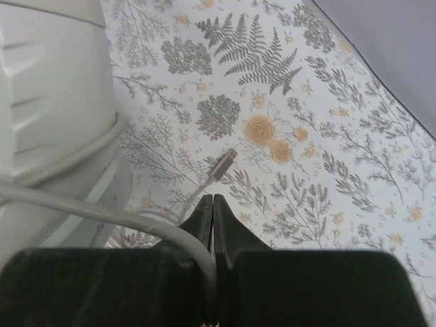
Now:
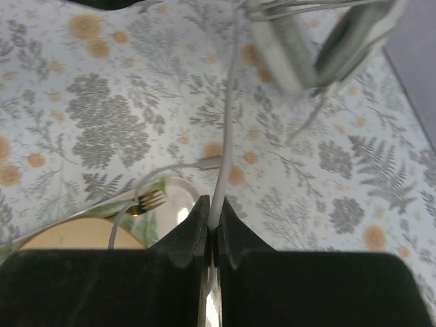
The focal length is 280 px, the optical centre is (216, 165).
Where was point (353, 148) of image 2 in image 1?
[205, 36]
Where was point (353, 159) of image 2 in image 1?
[209, 48]
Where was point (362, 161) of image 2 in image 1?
[221, 47]
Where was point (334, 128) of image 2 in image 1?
[174, 20]
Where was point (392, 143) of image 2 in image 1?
[254, 13]
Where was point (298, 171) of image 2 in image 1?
[144, 86]
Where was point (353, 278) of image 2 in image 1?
on the gripper
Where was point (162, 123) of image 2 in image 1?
out of view
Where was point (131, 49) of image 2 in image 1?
out of view
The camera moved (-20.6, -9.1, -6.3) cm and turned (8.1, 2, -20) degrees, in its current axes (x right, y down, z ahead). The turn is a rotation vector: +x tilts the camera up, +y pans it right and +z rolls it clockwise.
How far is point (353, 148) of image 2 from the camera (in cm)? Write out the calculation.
In image 1: (205, 36)
Lens distortion: small
With the camera's turn undone = (205, 36) rotated by (-8.1, -2, 20) degrees = (232, 83)
Parallax in x = 232 - 353 = -121 px
Pixels from centre = 232 - 216 = 16 px
Depth = (focal length * move right - pixels from centre * move ahead) / parallax = (280 * (-20.6) - 16 * (-6.3)) / (-121) = (-5768 - (-100.8)) / (-121) = -5667.2 / (-121) = 46.8 cm
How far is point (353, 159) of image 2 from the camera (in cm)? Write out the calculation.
In image 1: (209, 48)
Lens distortion: small
With the camera's turn undone = (209, 48) rotated by (-8.1, -2, 20) degrees = (232, 94)
Parallax in x = 232 - 353 = -121 px
Pixels from centre = 232 - 216 = 16 px
Depth = (focal length * move right - pixels from centre * move ahead) / parallax = (280 * (-20.6) - 16 * (-6.3)) / (-121) = (-5768 - (-100.8)) / (-121) = -5667.2 / (-121) = 46.8 cm
